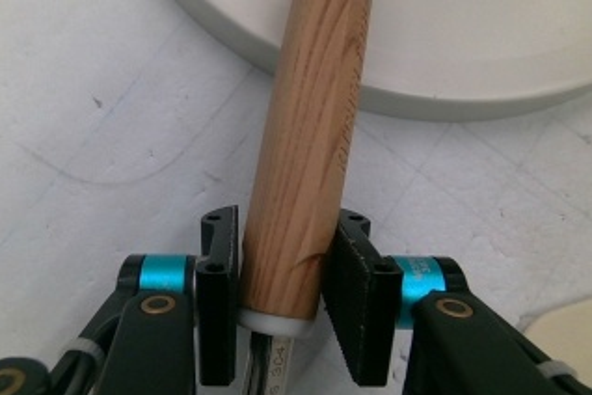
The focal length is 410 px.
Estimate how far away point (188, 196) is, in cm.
11.3
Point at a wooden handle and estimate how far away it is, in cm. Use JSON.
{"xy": [298, 189], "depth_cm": 7.3}
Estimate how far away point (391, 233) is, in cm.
11.4
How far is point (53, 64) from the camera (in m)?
0.12
